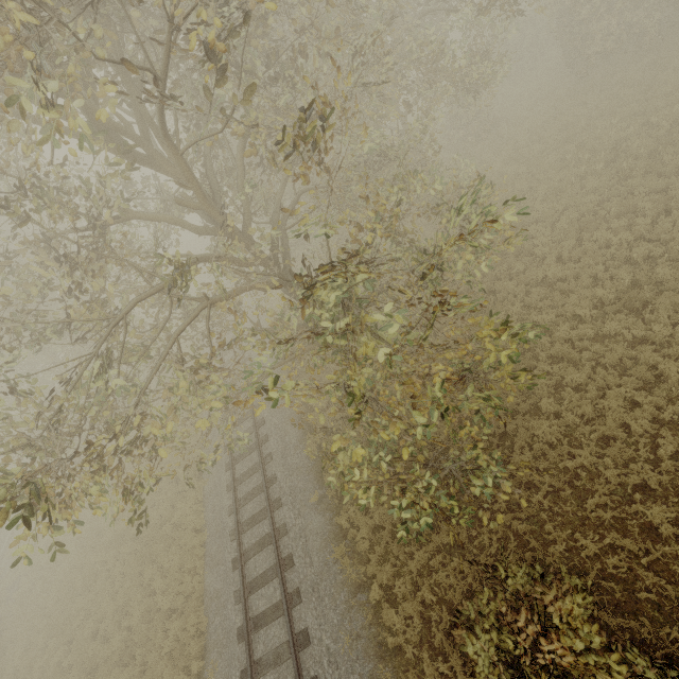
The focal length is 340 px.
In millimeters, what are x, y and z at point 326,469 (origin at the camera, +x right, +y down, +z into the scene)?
(-517, 5063, 13227)

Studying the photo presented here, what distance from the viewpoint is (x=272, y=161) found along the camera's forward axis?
557 centimetres

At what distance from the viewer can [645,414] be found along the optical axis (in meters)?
8.86

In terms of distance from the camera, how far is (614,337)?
1073 centimetres

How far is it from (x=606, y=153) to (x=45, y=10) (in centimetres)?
1933

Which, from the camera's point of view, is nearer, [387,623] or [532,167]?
[387,623]

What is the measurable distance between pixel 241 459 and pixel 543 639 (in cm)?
1250

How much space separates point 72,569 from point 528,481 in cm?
2263

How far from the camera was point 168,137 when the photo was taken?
6312 millimetres

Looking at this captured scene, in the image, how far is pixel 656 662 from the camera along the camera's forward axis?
6.73m

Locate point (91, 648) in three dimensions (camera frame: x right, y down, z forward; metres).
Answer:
(-10.03, 12.52, 13.74)

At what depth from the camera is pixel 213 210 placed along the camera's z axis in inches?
324

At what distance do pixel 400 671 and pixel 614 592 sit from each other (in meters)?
5.43

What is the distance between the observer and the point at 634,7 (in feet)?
59.9

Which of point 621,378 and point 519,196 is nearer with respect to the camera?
point 621,378

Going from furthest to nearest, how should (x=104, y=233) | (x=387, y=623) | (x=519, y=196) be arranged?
(x=519, y=196), (x=387, y=623), (x=104, y=233)

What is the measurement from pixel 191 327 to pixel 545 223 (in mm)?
15125

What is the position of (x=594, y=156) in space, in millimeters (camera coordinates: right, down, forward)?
(11702, -8393, 15570)

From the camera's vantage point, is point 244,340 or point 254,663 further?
point 254,663

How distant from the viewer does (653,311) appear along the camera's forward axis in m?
10.6

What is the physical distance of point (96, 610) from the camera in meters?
15.0

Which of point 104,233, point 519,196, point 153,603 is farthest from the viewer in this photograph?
point 519,196
